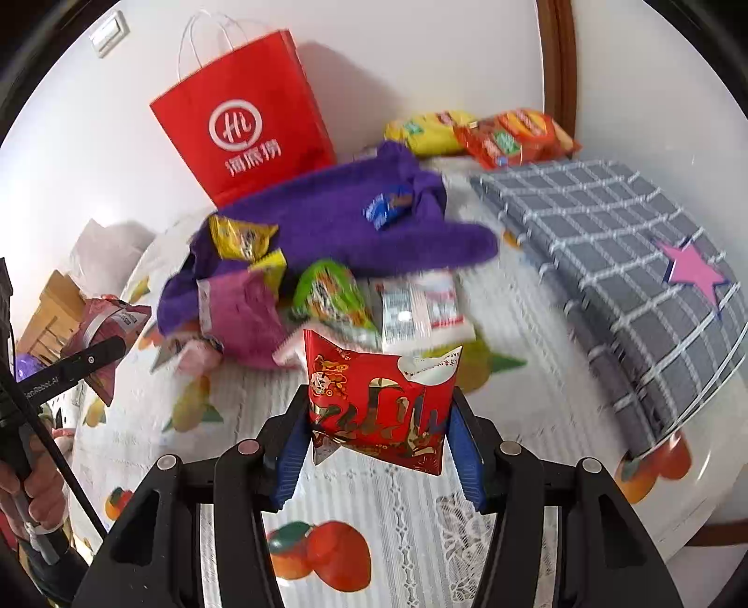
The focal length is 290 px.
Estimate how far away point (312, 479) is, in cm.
16.8
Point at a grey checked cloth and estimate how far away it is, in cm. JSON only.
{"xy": [608, 234], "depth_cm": 20.4}
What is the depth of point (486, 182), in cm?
27.7
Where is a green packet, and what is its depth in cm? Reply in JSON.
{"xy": [332, 295], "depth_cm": 21.2}
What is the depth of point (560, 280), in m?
0.20
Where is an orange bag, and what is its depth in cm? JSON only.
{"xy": [514, 138], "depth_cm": 31.7}
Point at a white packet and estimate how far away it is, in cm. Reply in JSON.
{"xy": [419, 309], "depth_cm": 21.0}
